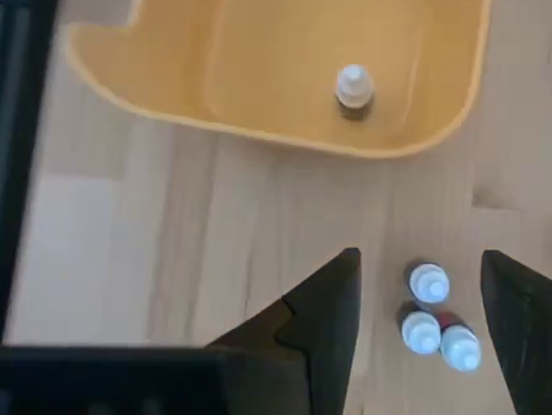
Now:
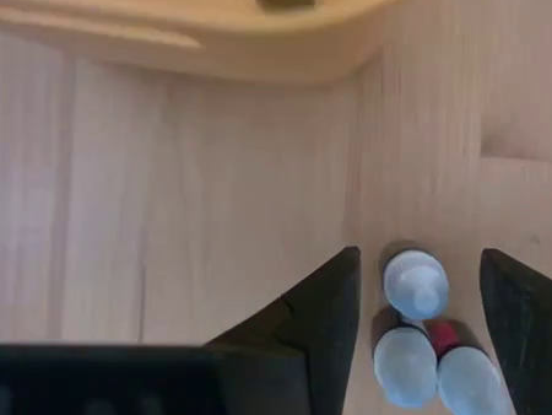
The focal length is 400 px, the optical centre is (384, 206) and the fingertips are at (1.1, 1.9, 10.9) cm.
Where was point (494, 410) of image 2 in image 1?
[476, 362]
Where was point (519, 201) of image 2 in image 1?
[497, 235]
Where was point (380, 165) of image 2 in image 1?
[408, 209]
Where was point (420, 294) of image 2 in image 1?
[432, 290]
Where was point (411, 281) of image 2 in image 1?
[426, 282]
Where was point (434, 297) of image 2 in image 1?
[442, 291]
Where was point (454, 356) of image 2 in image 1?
[452, 330]
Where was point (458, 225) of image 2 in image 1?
[457, 248]
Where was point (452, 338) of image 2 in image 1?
[452, 320]
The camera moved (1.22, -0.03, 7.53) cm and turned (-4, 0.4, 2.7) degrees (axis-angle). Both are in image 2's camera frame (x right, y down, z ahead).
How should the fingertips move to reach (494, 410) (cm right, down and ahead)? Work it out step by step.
In image 1: (476, 362)
Lens distortion: small
Corrected for the turn = (476, 362) rotated by (4, -0.4, -2.7) degrees = (477, 326)
Shift in y = 326 - 410 = -84 px
Pixels from centre = 326 - 206 = 120 px
Depth = (focal length · move down - pixels from centre · move ahead) / shift = (400 · (-0.03) - 120 · 7.53) / (-84) = (-12 - 903.6) / (-84) = -915.6 / (-84) = 10.9 cm
Right of the camera = (x - centre x) · depth / focal length = (494 - 384) · 10.9 / 400 = 3.0 cm
Down from the camera = (y - centre y) · depth / focal length = (410 - 206) · 10.9 / 400 = 5.6 cm
Offset = (right, down, depth) - fingertips = (3.0, 5.6, 10.9) - (1.1, 1.9, 10.9) = (1.9, 3.7, 0.0) cm
Would the fingertips close on that exact spot? no
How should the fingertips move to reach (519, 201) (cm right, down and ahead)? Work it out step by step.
In image 1: (497, 235)
Lens distortion: small
Corrected for the turn = (497, 235) rotated by (4, -0.4, -2.7) degrees = (494, 202)
Shift in x = 494 - 519 = -25 px
Pixels from centre = 494 - 384 = 110 px
Depth = (focal length · move right - pixels from centre · move ahead) / shift = (400 · 1.22 - 110 · 7.53) / (-25) = (488 - 828.3) / (-25) = -340.3 / (-25) = 13.6 cm
Right of the camera = (x - centre x) · depth / focal length = (519 - 384) · 13.6 / 400 = 4.6 cm
Down from the camera = (y - centre y) · depth / focal length = (201 - 206) · 13.6 / 400 = -0.2 cm
Offset = (right, down, depth) - fingertips = (4.6, -0.2, 13.6) - (1.1, 1.9, 10.9) = (3.5, -2.1, 2.7) cm
Would the fingertips close on that exact spot? no
